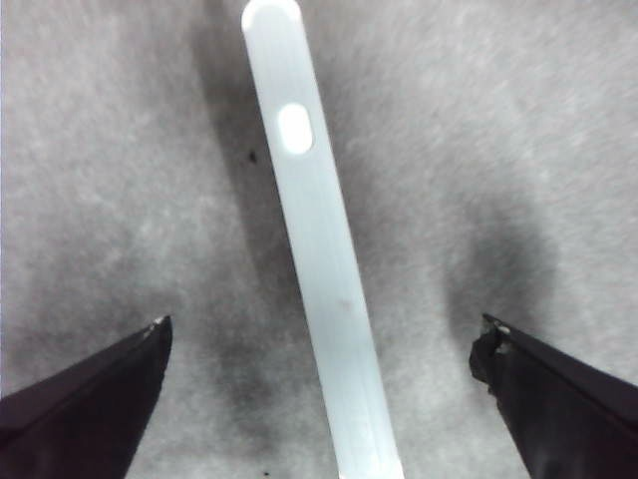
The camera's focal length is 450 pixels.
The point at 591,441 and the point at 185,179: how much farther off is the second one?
6.6 centimeters

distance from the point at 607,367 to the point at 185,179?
15.5 centimeters

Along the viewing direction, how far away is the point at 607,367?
15.2 centimeters

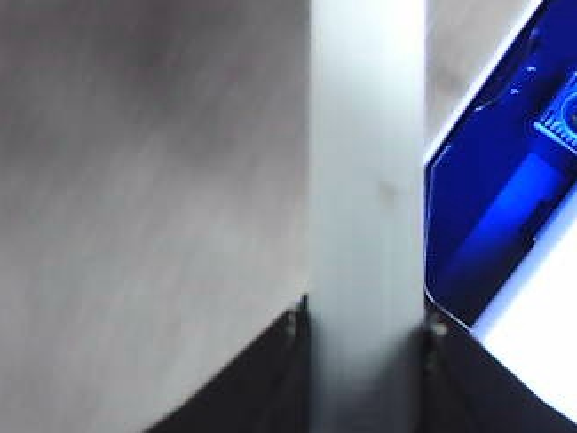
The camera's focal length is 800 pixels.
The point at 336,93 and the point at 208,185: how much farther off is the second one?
14.2 centimeters

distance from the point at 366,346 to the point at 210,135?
14.8 centimeters

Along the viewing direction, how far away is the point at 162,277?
26.2 centimeters

